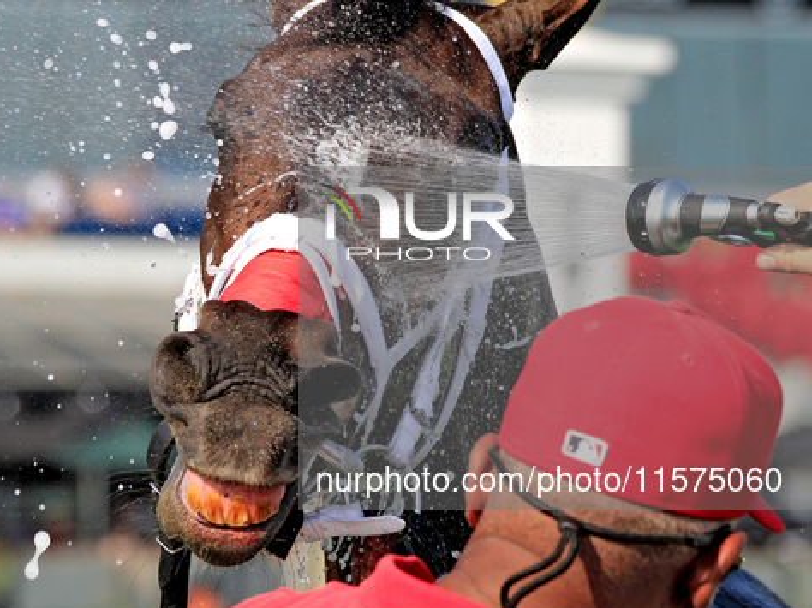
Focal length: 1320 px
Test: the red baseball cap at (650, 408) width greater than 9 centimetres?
Yes

